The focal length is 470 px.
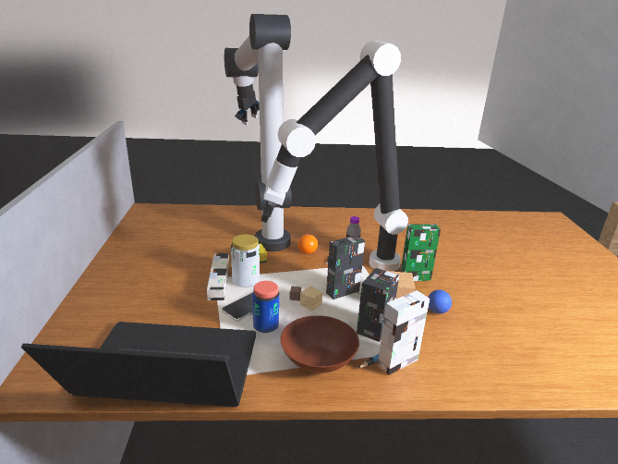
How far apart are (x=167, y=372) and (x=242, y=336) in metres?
0.32

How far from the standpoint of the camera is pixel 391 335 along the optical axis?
103.9 centimetres

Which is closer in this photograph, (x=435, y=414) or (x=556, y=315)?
(x=435, y=414)

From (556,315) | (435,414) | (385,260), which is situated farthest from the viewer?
(385,260)

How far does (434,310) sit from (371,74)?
0.65m

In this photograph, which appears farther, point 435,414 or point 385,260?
point 385,260

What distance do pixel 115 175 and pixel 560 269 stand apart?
5.154 feet

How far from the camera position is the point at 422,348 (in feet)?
3.85

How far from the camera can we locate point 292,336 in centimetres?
114.2

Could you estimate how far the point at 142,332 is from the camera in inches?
45.82

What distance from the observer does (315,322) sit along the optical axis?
117.7 cm

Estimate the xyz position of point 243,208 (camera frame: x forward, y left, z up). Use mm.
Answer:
(1897, 264, 95)

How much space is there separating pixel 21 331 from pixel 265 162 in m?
0.80

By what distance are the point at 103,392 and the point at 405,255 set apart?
2.933 feet

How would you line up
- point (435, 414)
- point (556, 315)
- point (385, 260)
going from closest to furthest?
point (435, 414), point (556, 315), point (385, 260)

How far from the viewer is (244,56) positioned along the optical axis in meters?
1.52

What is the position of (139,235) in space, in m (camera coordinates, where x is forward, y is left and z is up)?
(1.654, 0.594, -0.012)

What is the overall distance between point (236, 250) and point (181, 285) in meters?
0.20

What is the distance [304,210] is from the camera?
190.5 centimetres

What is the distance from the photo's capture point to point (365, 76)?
119.2cm

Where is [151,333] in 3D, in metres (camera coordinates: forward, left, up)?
(1.162, 0.391, -0.251)

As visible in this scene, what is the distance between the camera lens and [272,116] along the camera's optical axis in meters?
1.43

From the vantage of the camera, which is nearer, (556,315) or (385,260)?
(556,315)
